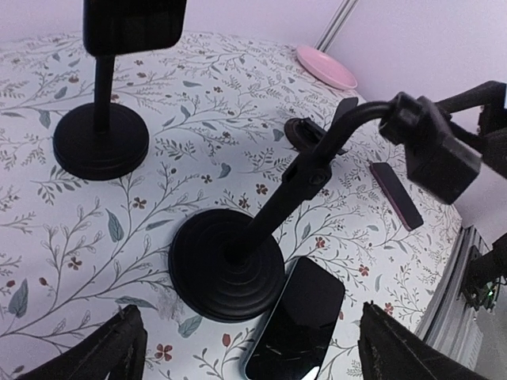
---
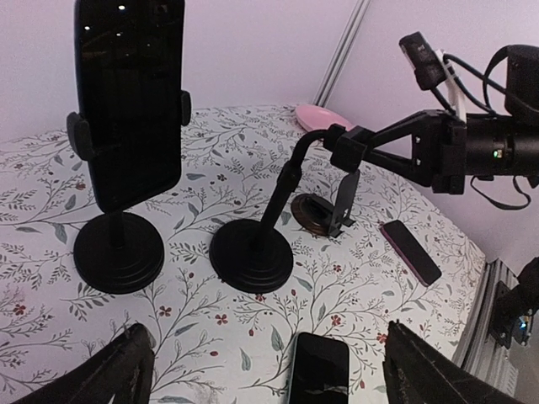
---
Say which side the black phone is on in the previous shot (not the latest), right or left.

Left.

